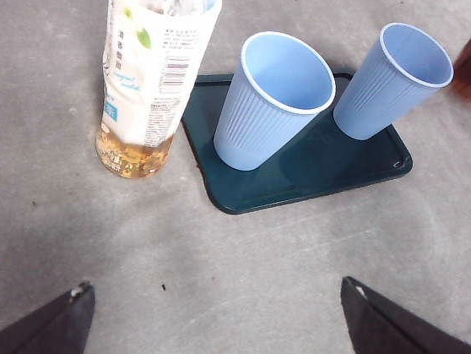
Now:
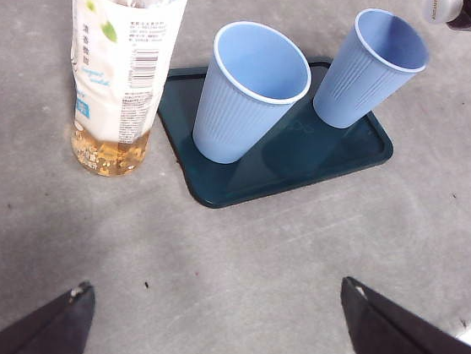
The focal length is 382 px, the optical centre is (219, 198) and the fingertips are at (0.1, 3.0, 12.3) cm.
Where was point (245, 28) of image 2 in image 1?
[272, 38]
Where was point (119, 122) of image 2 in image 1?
[146, 126]
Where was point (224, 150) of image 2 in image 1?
[244, 157]
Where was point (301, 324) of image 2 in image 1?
[315, 335]
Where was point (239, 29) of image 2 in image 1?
[266, 38]
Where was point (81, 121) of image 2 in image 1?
[108, 123]
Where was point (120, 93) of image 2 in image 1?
[149, 97]
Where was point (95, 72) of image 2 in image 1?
[127, 76]
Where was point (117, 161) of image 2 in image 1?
[140, 164]
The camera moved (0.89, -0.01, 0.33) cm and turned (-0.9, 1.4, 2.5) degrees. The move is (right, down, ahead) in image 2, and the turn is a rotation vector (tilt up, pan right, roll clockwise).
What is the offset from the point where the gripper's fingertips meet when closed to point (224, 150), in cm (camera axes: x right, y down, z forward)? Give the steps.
In image 1: (244, 157)
Lens distortion: small
Corrected for the turn = (244, 157) rotated by (0.9, -1.4, -2.5) degrees = (233, 150)
Parallax in x = 233 - 224 = 9 px, too small to triangulate
Depth by eye ≈ 36.7 cm
Right of the camera = (x - centre x) * depth / focal length = (224 - 219) * 36.7 / 382 = 0.5 cm
Down from the camera = (y - centre y) * depth / focal length = (150 - 198) * 36.7 / 382 = -4.6 cm
Offset = (right, down, depth) - fingertips = (0.5, -4.6, 36.7) - (0.1, 3.0, 12.3) = (0.4, -7.6, 24.4) cm
Between the fingers? no
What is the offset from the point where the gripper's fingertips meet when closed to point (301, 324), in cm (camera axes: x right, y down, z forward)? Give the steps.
In image 1: (315, 335)
Lens distortion: small
Corrected for the turn = (315, 335) rotated by (0.9, -1.4, -2.5) degrees = (310, 323)
Parallax in x = 310 - 301 = 9 px, too small to triangulate
Depth by eye ≈ 34.7 cm
Right of the camera = (x - centre x) * depth / focal length = (301 - 219) * 34.7 / 382 = 7.4 cm
Down from the camera = (y - centre y) * depth / focal length = (324 - 198) * 34.7 / 382 = 11.4 cm
Offset = (right, down, depth) - fingertips = (7.4, 11.4, 34.7) - (0.1, 3.0, 12.3) = (7.3, 8.4, 22.4) cm
Between the fingers? no
